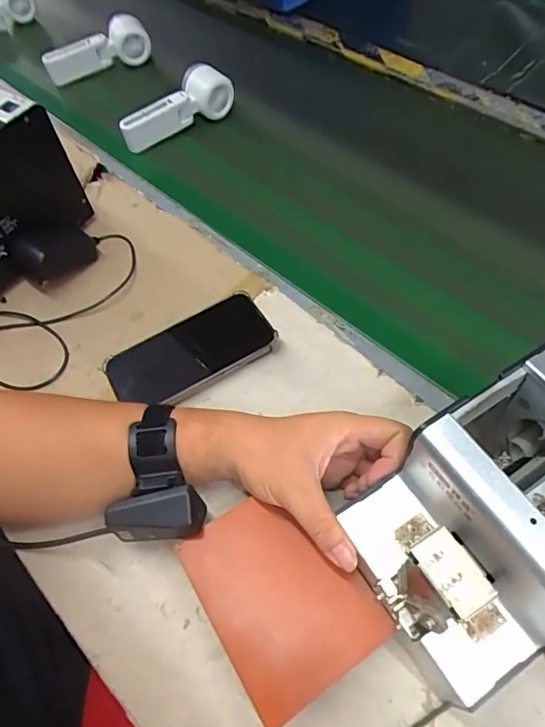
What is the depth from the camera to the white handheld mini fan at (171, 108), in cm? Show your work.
Edges: (119, 128), (231, 82)
Actual span across the view ≈ 16.8 cm
Span in the image = √((231 - 119)² + (128 - 82)²) = 121 px
Focal length ≈ 480 px
Distance = focal length × actual span / span in the image = 480 × 16.8 / 121 = 66.6 cm
